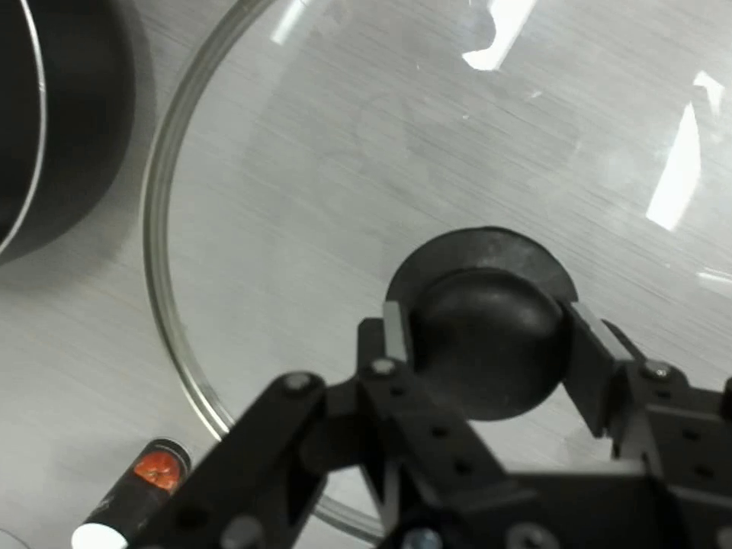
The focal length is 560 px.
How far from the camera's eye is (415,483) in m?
0.090

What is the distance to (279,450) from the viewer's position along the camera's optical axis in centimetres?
9.7

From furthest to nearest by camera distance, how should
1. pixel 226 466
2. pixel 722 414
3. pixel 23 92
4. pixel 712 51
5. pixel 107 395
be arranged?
pixel 107 395 → pixel 23 92 → pixel 712 51 → pixel 722 414 → pixel 226 466

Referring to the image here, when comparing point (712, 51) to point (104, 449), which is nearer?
point (712, 51)

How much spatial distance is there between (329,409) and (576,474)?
0.049 metres

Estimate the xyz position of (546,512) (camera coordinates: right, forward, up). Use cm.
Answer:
(2.5, 7.6, -3.3)

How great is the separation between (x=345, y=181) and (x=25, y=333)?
0.918 ft

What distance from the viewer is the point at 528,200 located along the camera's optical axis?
338 mm

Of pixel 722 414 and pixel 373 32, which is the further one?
pixel 373 32

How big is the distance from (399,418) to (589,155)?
0.894ft

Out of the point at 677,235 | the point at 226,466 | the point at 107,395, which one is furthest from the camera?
the point at 107,395

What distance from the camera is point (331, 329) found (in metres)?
0.391

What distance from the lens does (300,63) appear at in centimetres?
33.4

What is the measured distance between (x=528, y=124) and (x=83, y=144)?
0.793 feet

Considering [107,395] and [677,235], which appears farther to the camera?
[107,395]

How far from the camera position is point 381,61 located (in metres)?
0.326

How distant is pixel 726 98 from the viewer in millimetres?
300

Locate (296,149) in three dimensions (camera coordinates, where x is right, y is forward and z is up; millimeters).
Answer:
(-43, 352, 79)

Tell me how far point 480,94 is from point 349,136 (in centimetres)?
8.2

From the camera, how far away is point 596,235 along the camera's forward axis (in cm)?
33.9

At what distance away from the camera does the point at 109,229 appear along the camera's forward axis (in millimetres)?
392

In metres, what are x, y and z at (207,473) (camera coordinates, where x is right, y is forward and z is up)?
(-0.026, 0.092, -0.033)

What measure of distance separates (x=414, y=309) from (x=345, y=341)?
0.764ft
